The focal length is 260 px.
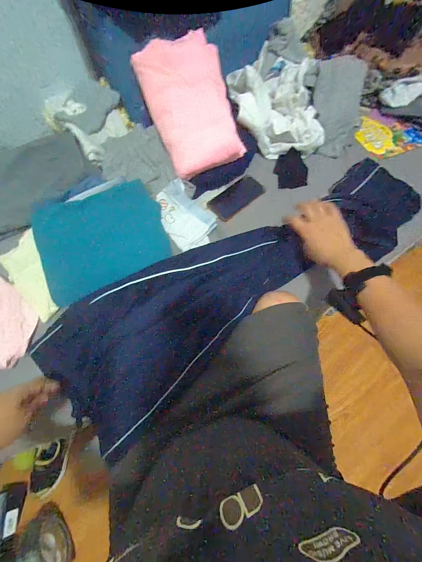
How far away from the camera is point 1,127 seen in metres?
0.68

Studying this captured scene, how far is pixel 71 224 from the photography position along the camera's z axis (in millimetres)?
579

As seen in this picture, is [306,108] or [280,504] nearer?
[280,504]

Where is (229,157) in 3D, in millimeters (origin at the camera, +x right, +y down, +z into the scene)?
(45, -299, 627)

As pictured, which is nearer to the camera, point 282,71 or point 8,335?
point 8,335

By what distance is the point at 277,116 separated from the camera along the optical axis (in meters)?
0.70

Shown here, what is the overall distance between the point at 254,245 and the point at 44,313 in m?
0.48

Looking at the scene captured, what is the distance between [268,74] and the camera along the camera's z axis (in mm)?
778

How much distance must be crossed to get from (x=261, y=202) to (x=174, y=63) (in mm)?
368

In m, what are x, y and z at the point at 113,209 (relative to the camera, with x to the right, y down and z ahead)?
(-0.231, -0.171, 0.617)

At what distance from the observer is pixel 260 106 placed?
696mm

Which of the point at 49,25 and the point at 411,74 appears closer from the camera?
the point at 49,25

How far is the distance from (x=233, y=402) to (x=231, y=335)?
12.0 centimetres

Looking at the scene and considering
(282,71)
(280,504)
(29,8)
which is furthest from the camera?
(282,71)

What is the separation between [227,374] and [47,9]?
0.94 metres

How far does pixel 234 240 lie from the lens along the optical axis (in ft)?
2.10

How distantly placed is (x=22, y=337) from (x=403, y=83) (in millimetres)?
1244

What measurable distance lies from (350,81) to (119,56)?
2.088 ft

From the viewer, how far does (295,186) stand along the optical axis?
71.3 centimetres

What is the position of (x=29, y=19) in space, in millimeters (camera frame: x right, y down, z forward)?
(-430, -621, 616)

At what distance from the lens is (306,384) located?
43.0 cm

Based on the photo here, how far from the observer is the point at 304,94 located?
28.38 inches

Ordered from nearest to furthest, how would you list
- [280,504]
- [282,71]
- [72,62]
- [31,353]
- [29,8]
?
[280,504] < [31,353] < [29,8] < [72,62] < [282,71]
